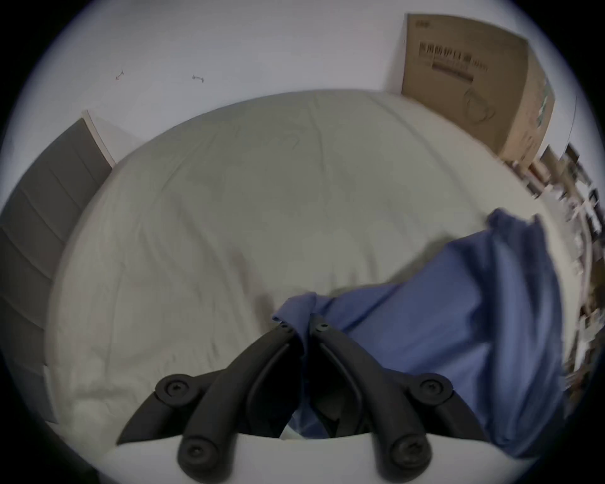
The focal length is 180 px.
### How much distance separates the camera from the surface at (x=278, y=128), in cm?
I'd say 31.0 cm.

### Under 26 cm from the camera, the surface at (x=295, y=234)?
Yes

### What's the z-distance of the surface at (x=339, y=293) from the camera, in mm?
About 133 mm.

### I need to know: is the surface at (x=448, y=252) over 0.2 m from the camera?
No

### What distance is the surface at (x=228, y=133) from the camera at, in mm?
It's about 329 mm away.

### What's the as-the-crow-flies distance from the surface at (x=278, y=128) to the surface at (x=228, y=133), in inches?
4.7 in or so.

